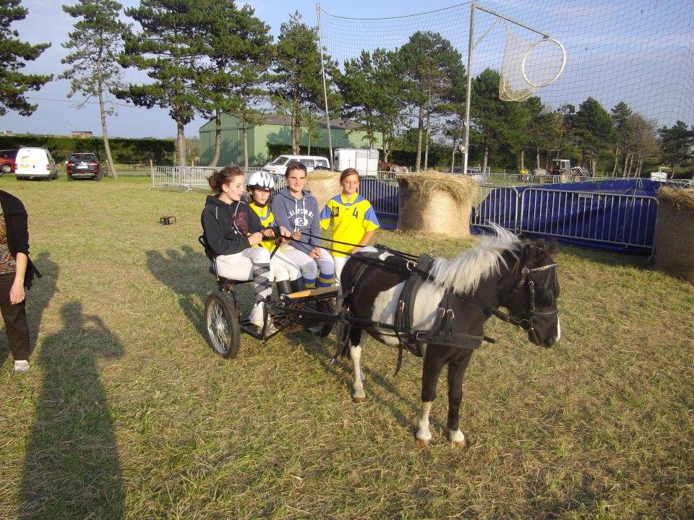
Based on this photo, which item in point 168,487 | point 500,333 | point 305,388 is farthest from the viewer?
point 500,333

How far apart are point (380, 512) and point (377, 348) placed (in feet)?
8.23

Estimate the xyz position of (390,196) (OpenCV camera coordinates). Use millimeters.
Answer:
(1311, -1927, 14789)

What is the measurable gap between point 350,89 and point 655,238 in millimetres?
39008

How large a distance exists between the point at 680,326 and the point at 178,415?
5940mm

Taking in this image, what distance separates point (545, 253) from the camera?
3094mm

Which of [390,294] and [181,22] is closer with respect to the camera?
[390,294]

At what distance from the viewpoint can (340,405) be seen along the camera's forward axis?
4.20 meters

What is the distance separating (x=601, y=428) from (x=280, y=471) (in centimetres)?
252

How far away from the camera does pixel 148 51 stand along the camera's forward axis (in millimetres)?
35656

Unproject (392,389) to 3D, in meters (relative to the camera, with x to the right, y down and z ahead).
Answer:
(0.42, 1.20, 4.50)

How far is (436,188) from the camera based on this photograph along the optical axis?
11398 mm

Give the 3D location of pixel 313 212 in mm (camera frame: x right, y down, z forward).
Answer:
(-381, -537, 5504)

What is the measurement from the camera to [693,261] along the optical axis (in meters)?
7.83

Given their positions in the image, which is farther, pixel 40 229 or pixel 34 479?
pixel 40 229

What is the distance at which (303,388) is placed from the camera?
4.50 m

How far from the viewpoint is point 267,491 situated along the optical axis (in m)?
3.14

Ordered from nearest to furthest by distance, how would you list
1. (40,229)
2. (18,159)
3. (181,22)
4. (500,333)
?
1. (500,333)
2. (40,229)
3. (18,159)
4. (181,22)

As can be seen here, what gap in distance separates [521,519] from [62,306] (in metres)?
6.41

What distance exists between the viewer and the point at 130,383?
4574mm

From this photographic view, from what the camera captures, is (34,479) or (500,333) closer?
(34,479)

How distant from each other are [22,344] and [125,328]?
1.42m

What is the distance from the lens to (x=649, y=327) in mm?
6047
